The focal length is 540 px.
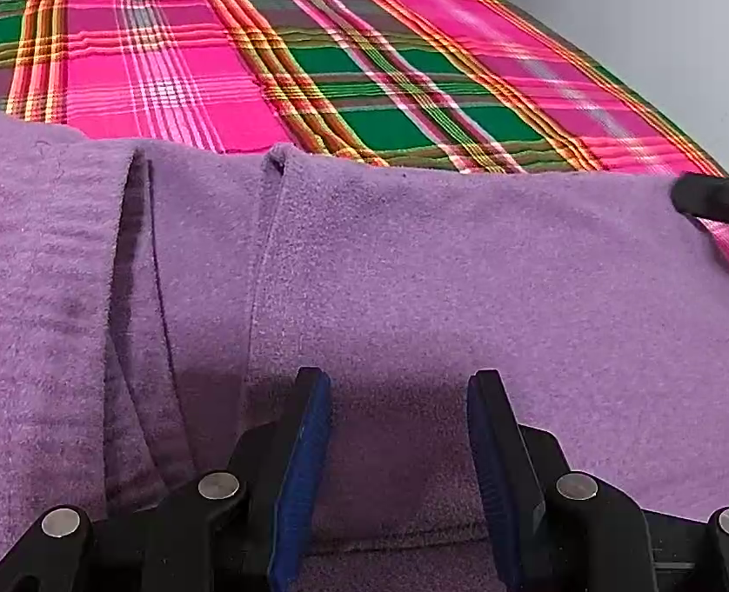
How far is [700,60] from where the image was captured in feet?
2.59

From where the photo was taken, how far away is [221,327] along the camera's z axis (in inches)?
5.27

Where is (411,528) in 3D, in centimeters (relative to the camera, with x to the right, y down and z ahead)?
(1.0, 5.2, 11.2)

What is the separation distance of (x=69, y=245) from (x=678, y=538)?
0.14 m

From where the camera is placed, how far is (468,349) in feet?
0.48

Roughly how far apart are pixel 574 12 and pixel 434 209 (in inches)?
46.02

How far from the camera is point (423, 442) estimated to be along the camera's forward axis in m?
0.13

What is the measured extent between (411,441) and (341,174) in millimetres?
92

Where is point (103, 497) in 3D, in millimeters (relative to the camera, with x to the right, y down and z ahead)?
(-51, 40, 92)

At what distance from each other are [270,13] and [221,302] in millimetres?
266

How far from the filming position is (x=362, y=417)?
5.02 inches

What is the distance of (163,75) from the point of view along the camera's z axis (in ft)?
0.79

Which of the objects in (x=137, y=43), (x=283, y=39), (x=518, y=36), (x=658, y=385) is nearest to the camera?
(x=658, y=385)

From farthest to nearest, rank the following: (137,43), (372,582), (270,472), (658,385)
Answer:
(137,43)
(658,385)
(372,582)
(270,472)

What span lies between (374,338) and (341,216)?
0.145ft

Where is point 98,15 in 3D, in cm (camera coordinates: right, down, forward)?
(-17.3, -17.2, 27.5)

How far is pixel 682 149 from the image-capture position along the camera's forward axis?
34.3cm

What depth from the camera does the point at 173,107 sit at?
0.733 ft

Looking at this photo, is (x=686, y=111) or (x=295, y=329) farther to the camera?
(x=686, y=111)

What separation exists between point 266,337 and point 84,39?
0.24 metres

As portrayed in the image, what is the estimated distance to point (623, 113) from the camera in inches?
14.07

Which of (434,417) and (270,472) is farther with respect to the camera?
(434,417)

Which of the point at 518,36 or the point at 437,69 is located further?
the point at 518,36
